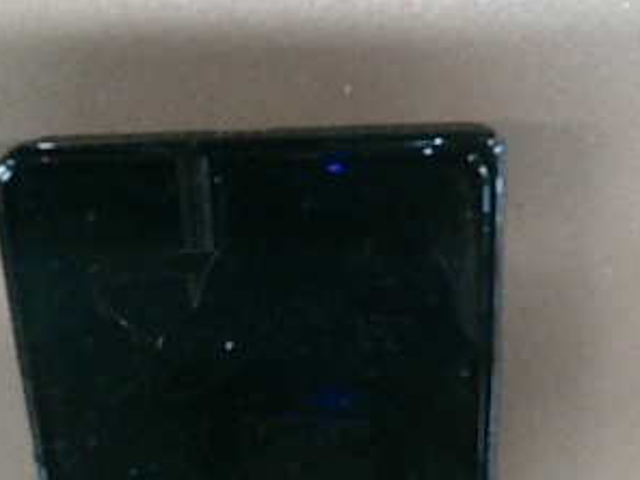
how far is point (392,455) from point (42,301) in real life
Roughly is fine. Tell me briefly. Around 0.05 m, point to point.
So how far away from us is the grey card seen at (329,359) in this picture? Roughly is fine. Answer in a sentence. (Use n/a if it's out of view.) n/a
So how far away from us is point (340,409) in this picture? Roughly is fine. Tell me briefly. Somewhere near 0.12 m.
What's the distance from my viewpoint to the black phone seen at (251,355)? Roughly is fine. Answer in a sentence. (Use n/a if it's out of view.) The black phone seen at (251,355) sits about 0.12 m away.
